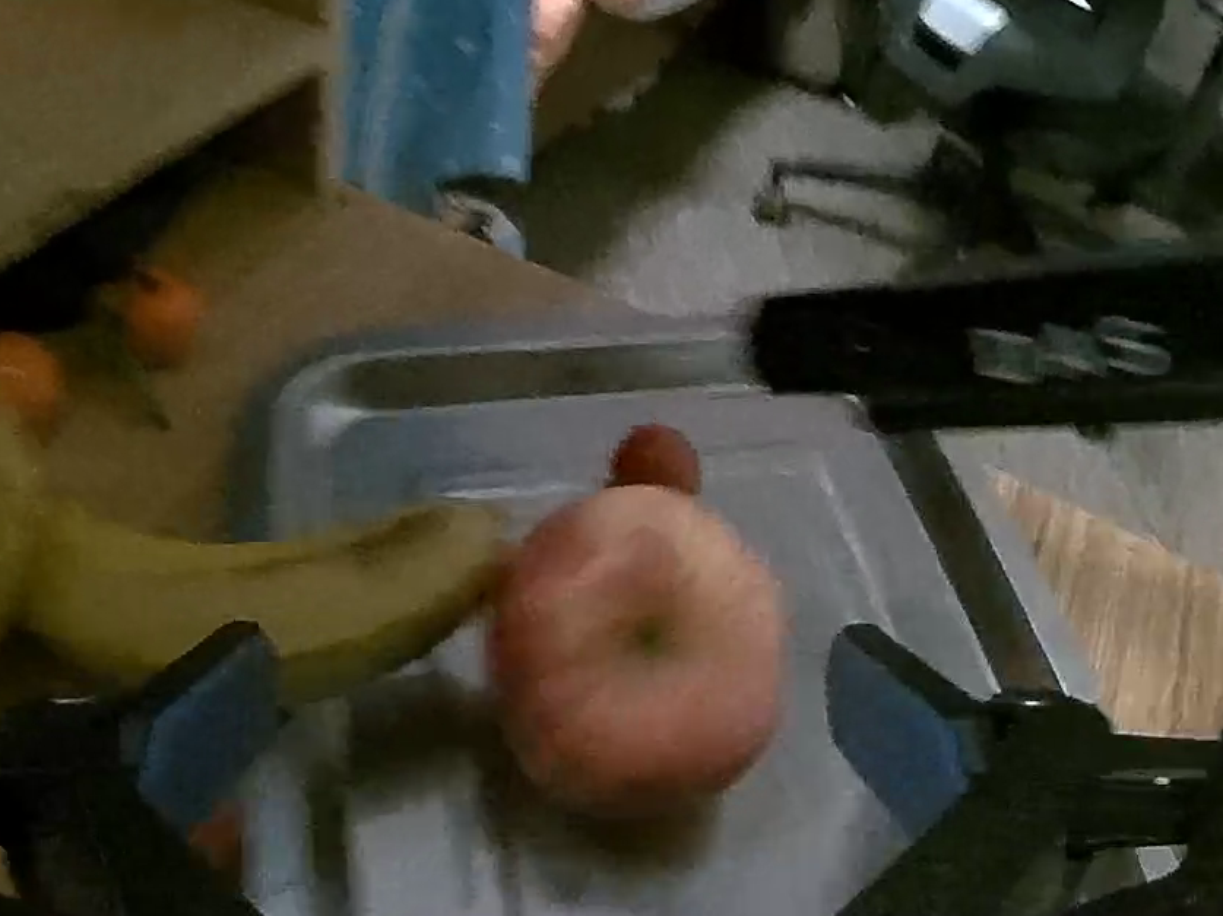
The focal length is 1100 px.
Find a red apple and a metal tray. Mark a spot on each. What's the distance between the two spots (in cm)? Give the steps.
Red apple: pixel (631, 623), depth ≈ 20.0 cm
Metal tray: pixel (389, 820), depth ≈ 22.3 cm
Gap across the image ≈ 7.1 cm
Depth gap = 22.3 - 20.0 = 2.3 cm
Total distance = √(gap across the image² + depth gap²) = √(7.1² + 2.3²) = 7.5 cm
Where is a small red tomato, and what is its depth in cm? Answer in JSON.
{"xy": [656, 458], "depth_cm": 27.1}
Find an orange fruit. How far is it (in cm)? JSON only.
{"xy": [8, 371], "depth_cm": 27.3}
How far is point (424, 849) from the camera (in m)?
0.219
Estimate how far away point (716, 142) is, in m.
1.916
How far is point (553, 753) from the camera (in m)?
0.195
